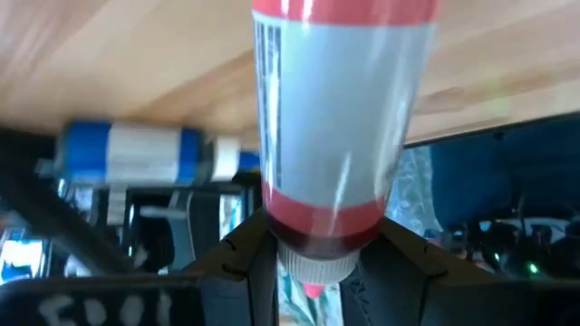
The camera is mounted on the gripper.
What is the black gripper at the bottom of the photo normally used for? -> It is used for grasping and holding objects so they can be moved.
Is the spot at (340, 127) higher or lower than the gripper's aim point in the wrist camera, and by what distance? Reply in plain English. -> Should be 4.3 cm up.
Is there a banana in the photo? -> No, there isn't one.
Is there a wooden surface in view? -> Yes, a light wooden surface runs across the upper part of the photo.
